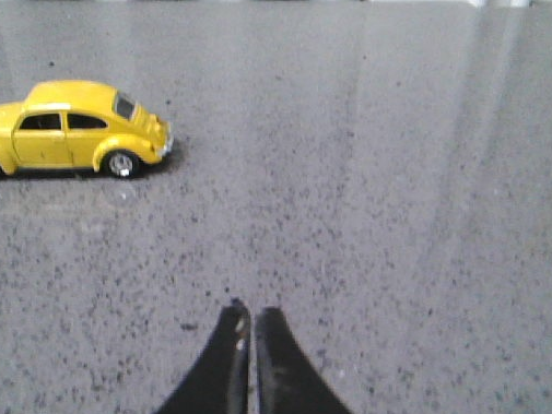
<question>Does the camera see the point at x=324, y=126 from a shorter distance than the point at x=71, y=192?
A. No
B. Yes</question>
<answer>A</answer>
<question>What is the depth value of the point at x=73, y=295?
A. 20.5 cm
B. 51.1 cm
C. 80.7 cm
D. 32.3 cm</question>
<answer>A</answer>
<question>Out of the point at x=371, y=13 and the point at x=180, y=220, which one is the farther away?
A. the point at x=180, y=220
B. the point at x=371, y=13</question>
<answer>B</answer>
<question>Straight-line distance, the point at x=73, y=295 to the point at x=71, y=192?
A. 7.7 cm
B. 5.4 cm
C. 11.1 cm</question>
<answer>A</answer>
